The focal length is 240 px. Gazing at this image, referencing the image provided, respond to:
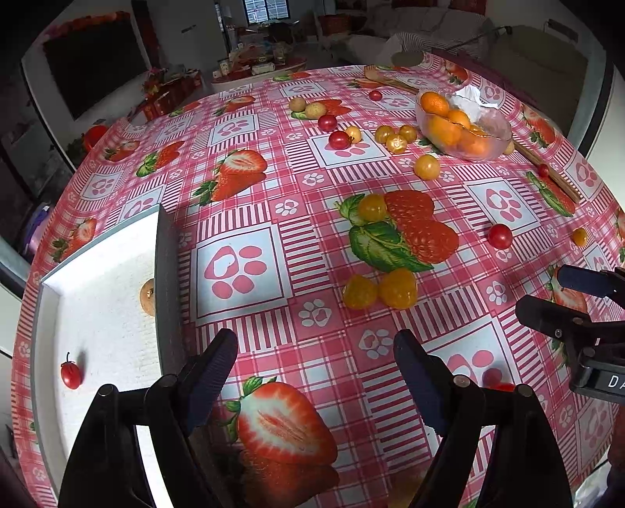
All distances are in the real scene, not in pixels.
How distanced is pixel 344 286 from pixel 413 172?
0.139 m

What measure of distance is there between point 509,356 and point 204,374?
174 millimetres

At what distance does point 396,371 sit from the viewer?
0.402 ft

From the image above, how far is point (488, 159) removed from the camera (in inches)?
7.67

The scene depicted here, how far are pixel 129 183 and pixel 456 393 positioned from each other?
41.8 cm

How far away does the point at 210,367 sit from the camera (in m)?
0.081

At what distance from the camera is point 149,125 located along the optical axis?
39.2cm

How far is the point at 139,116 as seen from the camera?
70.04 inches

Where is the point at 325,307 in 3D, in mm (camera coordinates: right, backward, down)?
(6, -147, 25)

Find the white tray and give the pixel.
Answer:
[164,250]

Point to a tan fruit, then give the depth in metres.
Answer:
[147,294], 0.130 metres

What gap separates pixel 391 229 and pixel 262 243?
97 millimetres

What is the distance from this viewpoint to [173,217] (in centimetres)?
20.7

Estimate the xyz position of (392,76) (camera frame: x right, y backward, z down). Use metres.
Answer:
(0.171, -0.389, -0.421)

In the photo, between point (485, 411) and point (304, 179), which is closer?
point (485, 411)

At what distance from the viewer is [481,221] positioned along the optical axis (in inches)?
6.66

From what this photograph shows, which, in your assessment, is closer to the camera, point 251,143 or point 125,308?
point 125,308

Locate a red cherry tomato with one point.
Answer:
[71, 374]

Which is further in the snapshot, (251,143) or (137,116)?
(137,116)

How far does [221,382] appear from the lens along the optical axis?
8.8cm
